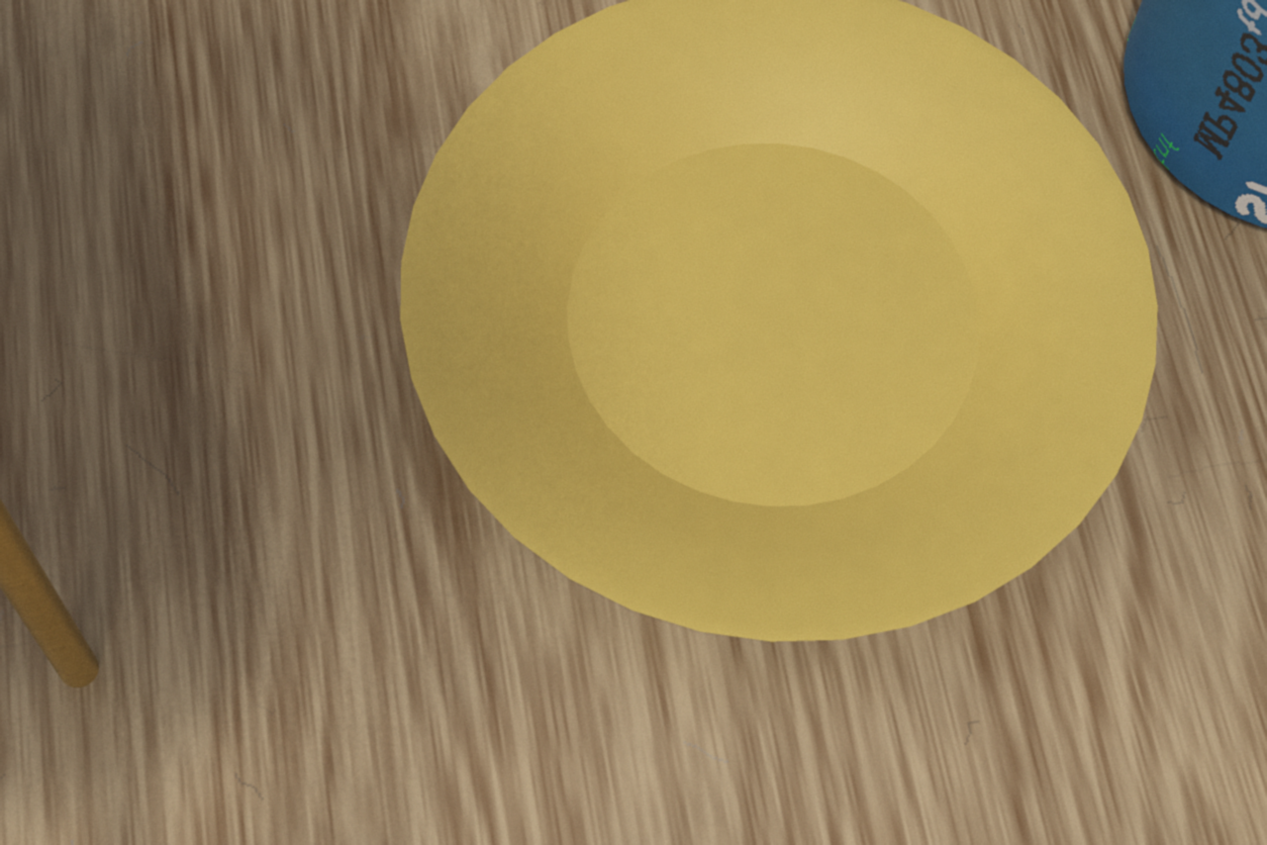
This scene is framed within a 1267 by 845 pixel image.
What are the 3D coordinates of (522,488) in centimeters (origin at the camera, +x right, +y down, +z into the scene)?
(-2.2, 1.3, 41.6)

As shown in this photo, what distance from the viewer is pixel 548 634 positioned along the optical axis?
1.375 feet

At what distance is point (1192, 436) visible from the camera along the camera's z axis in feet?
1.450

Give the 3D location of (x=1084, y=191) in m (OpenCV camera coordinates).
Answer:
(0.096, -0.049, 0.448)

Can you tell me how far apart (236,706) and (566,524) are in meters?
0.073

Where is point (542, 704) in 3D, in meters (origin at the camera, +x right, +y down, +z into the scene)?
(-0.018, 0.055, 0.413)

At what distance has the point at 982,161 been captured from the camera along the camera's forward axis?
1.500 ft

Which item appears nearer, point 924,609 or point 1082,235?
point 924,609

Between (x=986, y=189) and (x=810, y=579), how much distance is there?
3.98 inches

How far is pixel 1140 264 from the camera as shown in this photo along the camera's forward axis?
0.439 m

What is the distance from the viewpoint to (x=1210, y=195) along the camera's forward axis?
1.503 feet

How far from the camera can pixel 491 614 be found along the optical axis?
1.380 feet

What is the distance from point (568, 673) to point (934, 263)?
120 mm

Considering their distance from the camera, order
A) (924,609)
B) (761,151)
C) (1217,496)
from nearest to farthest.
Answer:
1. (924,609)
2. (1217,496)
3. (761,151)

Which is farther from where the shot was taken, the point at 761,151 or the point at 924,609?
the point at 761,151

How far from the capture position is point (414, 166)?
0.466m

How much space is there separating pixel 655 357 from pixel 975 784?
109mm

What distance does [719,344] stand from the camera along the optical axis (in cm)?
44.4

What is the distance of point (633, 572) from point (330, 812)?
73 mm

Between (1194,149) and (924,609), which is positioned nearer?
(924,609)

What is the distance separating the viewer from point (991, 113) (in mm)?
459

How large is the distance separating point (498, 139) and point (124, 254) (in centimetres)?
8.4

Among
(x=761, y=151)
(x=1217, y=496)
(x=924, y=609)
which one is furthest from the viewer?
(x=761, y=151)
